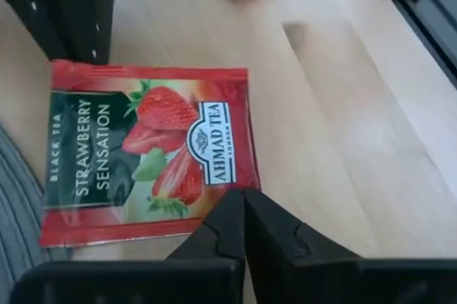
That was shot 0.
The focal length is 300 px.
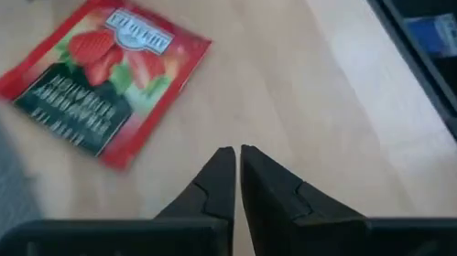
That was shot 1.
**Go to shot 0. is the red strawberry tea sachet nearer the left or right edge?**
left

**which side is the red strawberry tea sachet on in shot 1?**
left

